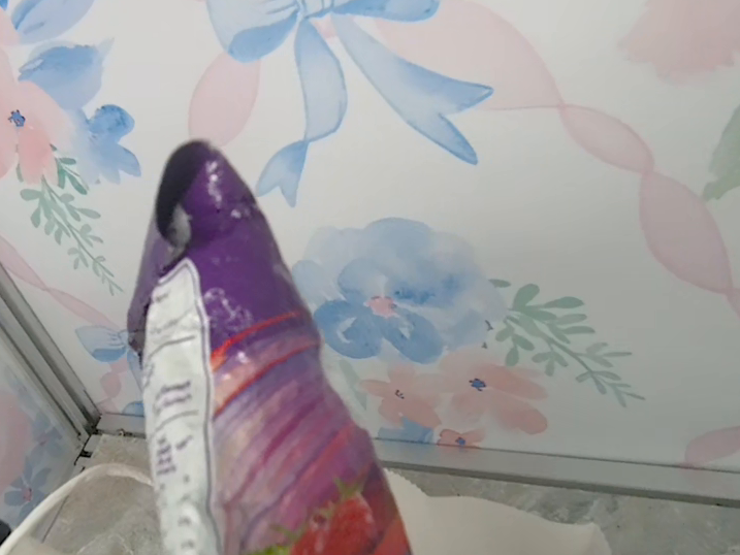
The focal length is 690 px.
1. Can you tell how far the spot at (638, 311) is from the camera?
around 0.513 metres
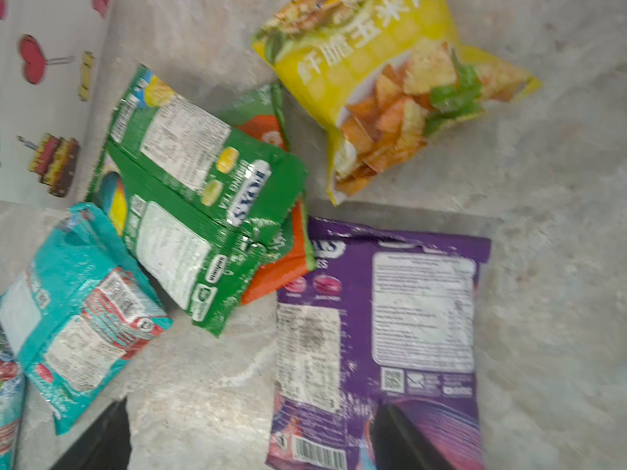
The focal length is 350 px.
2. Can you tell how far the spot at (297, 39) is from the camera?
around 0.233 metres
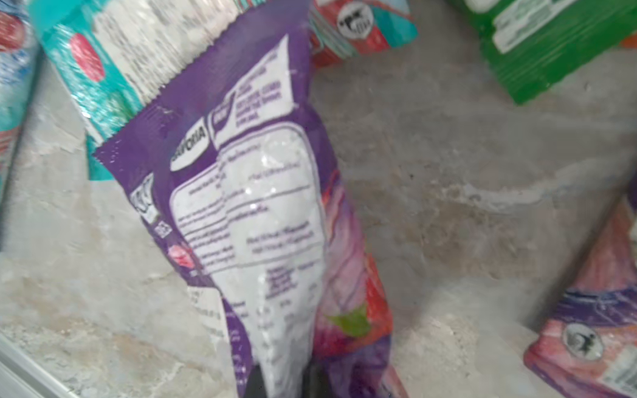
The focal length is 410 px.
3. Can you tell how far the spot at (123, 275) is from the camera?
around 0.205 metres
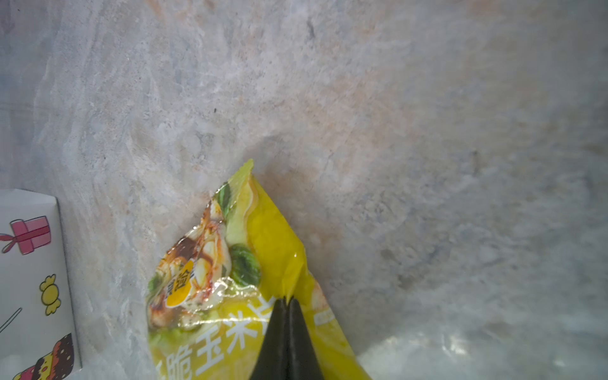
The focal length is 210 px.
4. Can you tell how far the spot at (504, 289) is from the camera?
around 0.081 metres
